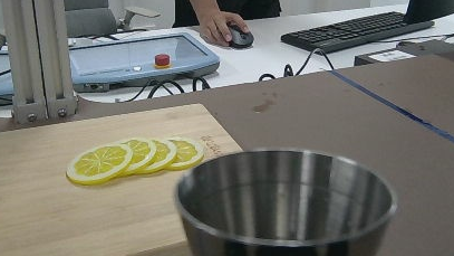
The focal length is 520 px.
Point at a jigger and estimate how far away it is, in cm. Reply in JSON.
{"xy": [283, 226], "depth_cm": 14.4}
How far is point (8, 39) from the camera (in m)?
0.54
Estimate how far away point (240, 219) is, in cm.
14.1
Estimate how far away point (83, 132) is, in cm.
53.3
